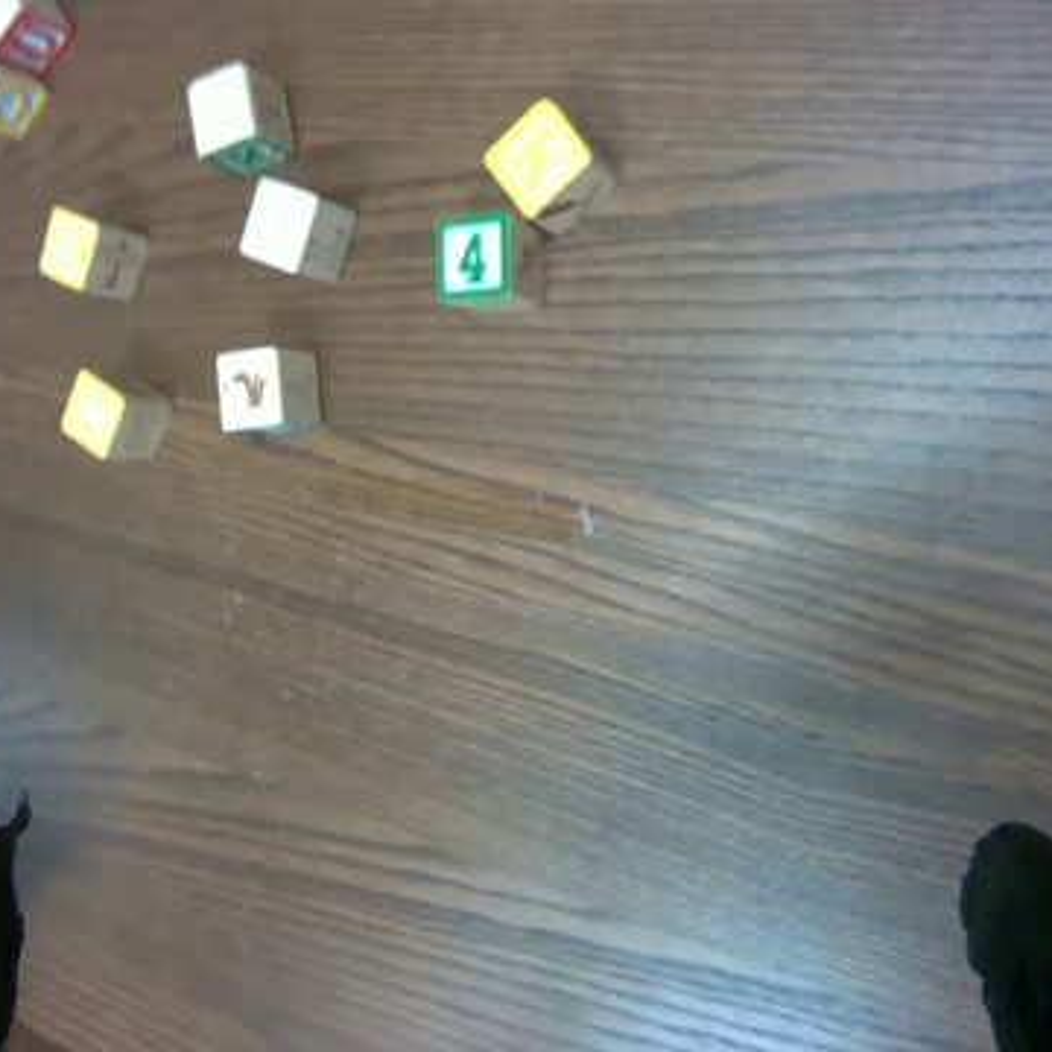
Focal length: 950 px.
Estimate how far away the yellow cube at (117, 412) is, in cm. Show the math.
Physical size ≈ 3.3 cm
Edge pixels: (102, 456), (126, 387)
Size in pixels = sqrt((126 - 102)^2 + (456 - 387)^2) = 73 px
Depth = focal length * physical size / size in pixels = 950 * 3.3 / 73 = 42.9 cm
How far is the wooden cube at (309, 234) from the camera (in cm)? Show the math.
Physical size ≈ 4.1 cm
Edge pixels: (250, 215), (350, 248)
Size in pixels = sqrt((350 - 250)^2 + (248 - 215)^2) = 105 px
Depth = focal length * physical size / size in pixels = 950 * 4.1 / 105 = 37.1 cm
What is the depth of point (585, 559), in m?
0.36
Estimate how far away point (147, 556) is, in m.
0.45
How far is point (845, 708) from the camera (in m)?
0.32
